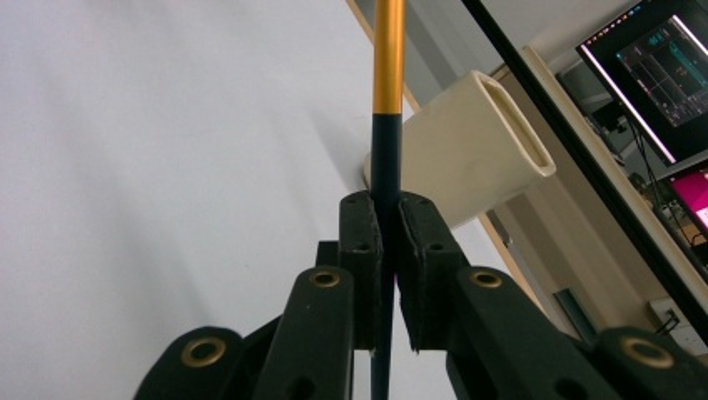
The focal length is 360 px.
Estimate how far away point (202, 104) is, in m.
0.204
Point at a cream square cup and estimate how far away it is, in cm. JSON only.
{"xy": [463, 150], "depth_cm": 22.3}
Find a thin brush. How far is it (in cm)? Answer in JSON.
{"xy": [386, 100], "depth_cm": 8.4}
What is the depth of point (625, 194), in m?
1.109
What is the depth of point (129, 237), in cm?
13.9
